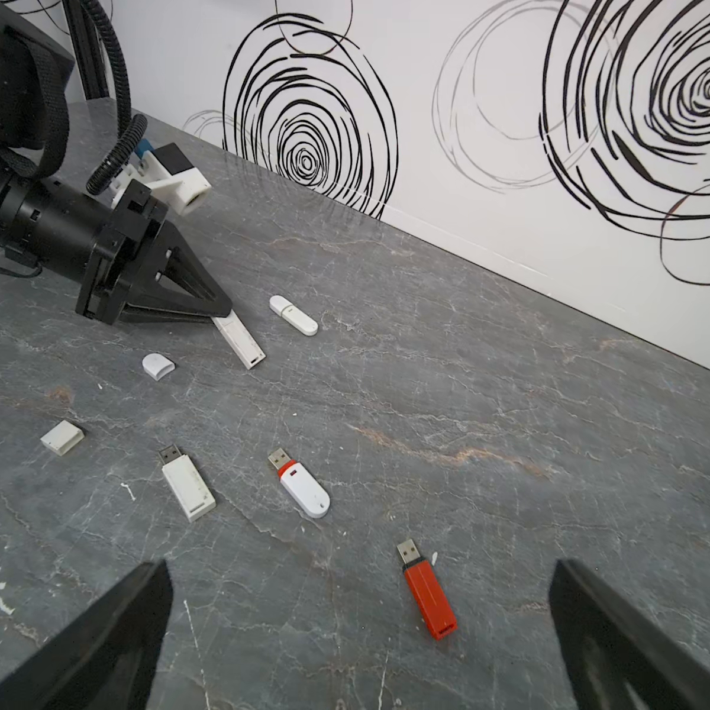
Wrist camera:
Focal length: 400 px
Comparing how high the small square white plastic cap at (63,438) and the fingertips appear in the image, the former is higher.
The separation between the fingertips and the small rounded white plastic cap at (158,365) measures 11.2 inches.
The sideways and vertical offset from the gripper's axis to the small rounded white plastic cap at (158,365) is 6.6 inches to the left and 2.5 inches down.
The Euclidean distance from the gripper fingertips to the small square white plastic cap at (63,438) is 10.4 inches.
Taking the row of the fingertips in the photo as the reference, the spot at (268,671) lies below it.
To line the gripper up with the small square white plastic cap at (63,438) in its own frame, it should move 8.0 inches to the left and 3.1 inches down.
